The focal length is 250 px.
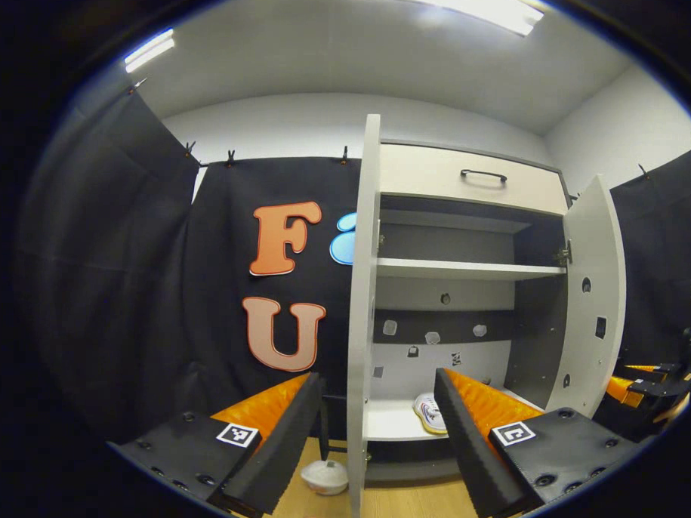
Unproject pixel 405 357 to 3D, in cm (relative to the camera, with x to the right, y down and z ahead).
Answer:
(17.9, 35.1, 68.2)

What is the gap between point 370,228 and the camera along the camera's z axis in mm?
206

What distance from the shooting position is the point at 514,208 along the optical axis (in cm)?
47.0

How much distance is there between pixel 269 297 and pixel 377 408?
56.8 cm

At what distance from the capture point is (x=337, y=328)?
81.8cm

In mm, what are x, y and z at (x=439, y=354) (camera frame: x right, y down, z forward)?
(290, 347, 671)

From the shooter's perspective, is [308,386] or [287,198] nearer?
[308,386]

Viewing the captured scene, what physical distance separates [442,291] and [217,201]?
0.960 m

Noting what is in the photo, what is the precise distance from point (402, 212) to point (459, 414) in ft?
1.946

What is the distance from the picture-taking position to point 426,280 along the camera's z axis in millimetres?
718

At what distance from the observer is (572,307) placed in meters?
0.384

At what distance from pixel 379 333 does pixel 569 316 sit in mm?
554

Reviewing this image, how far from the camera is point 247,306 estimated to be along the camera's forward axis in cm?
84.5

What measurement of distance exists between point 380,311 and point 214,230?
73.1 cm

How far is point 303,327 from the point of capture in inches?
32.48

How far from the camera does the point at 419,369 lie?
0.668 meters

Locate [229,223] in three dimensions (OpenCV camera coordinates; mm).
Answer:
(-479, -166, 908)

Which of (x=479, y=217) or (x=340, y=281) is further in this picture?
(x=340, y=281)

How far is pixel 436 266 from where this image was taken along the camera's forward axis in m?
0.492

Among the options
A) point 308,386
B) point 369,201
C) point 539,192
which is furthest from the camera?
point 539,192

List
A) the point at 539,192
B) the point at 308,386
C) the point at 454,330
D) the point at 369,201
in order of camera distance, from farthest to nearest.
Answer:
the point at 454,330 > the point at 539,192 > the point at 369,201 > the point at 308,386

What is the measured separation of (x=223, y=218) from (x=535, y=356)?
49.13 inches
